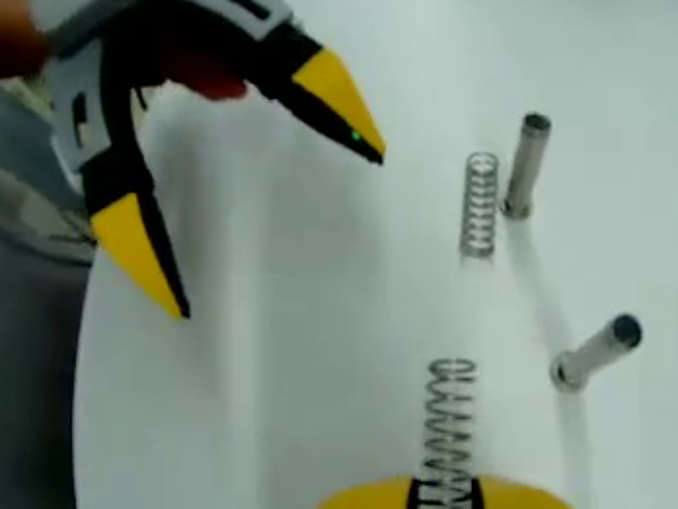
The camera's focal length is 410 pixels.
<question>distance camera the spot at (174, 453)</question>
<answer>0.164 m.</answer>
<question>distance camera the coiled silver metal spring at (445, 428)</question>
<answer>0.145 m.</answer>
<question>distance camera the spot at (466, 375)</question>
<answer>0.153 m.</answer>
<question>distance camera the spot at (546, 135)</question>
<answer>0.134 m.</answer>
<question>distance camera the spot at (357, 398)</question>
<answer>0.159 m.</answer>
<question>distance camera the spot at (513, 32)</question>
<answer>0.256 m.</answer>
